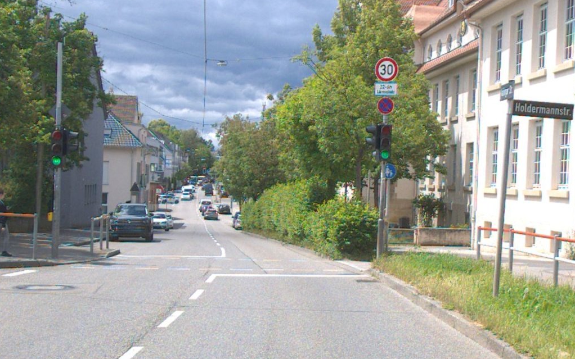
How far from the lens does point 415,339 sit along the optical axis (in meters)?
10.2

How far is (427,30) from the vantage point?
60548mm

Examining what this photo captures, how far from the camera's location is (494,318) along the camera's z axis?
406 inches

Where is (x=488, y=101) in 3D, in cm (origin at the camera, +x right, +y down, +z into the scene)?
(838, -311, 3768)

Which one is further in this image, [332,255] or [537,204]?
[537,204]

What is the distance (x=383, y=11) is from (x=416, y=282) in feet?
117

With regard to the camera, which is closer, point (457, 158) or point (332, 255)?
point (332, 255)

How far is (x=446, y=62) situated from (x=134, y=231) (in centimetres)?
2363

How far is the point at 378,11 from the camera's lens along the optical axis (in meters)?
49.6

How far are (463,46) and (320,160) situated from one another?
77.2ft

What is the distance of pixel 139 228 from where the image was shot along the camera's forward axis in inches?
1539

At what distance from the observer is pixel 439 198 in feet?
190

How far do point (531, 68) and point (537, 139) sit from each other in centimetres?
247

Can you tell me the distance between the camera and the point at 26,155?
44.7 meters

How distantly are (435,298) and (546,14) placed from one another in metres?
21.6

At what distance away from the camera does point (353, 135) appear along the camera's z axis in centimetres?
2756

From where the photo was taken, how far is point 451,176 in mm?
55708

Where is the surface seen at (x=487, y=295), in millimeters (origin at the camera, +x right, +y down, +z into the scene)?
(2666, 1480, 12007)

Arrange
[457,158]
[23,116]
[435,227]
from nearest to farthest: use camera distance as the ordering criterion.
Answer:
1. [23,116]
2. [435,227]
3. [457,158]

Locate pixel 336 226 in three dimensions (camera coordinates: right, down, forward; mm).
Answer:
(1406, 1277, 25881)

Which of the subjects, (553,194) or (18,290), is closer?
(18,290)

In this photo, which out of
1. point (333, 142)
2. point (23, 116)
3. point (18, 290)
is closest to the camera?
point (18, 290)

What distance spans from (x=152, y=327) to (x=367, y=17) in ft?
133
